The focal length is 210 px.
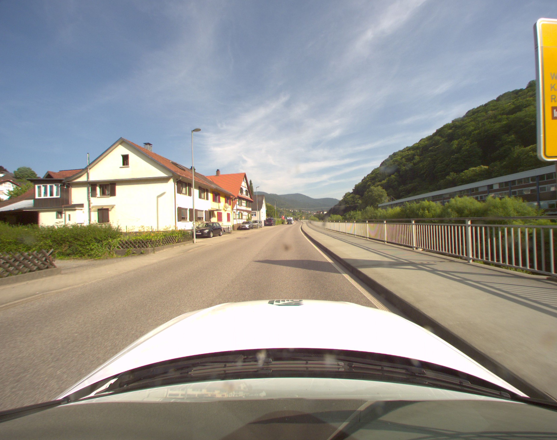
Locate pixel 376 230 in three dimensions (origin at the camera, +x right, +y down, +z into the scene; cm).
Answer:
(541, 55, 1152)

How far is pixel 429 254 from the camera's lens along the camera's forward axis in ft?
23.1

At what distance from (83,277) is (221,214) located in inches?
938

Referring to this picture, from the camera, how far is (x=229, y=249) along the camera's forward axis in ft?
39.0

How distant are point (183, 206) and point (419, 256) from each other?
19471 mm

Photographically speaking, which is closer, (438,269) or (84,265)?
(438,269)

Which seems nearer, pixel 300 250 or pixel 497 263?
pixel 497 263

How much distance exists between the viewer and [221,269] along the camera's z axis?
272 inches

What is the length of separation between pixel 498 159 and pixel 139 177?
893 inches

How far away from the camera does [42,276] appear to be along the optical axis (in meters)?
5.89

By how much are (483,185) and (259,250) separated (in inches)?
3096

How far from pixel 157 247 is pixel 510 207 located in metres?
48.7

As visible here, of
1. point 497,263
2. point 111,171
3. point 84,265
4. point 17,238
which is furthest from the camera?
point 111,171

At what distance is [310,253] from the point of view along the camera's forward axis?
32.9 ft

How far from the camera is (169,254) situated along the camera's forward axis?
10387mm

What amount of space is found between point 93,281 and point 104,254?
5762 millimetres

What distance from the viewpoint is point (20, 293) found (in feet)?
15.1

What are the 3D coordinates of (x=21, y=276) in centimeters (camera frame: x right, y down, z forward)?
(-646, 141, 545)

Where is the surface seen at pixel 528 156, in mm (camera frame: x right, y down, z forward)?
(4698, -1175, 3866)

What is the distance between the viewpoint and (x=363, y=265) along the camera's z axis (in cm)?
608

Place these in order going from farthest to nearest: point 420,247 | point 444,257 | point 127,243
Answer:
point 127,243 > point 420,247 > point 444,257

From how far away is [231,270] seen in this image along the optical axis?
6.70m
